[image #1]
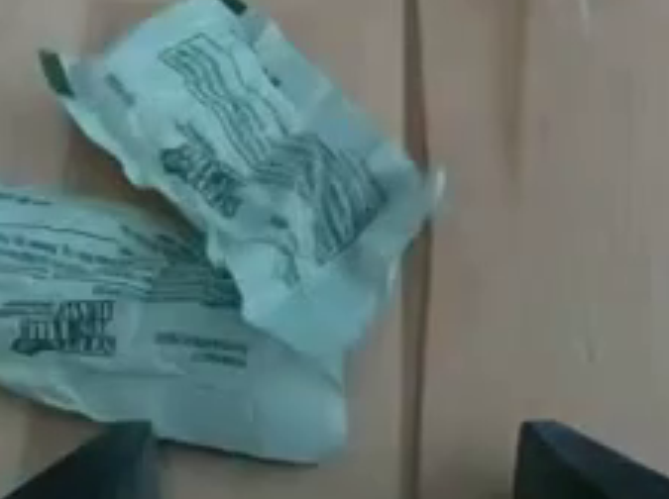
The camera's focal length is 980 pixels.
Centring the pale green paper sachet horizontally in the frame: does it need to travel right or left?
Right.
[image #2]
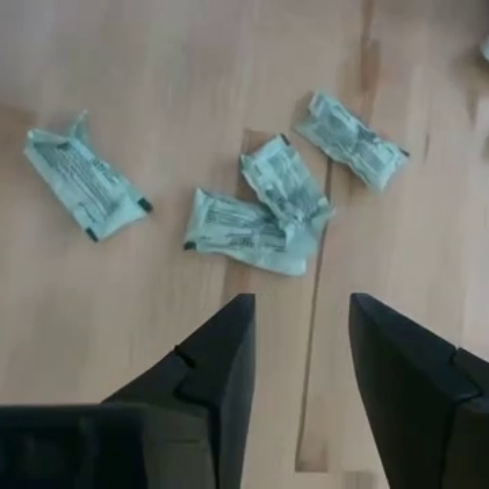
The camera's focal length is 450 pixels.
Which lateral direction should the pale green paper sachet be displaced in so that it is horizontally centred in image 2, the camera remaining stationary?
Left.
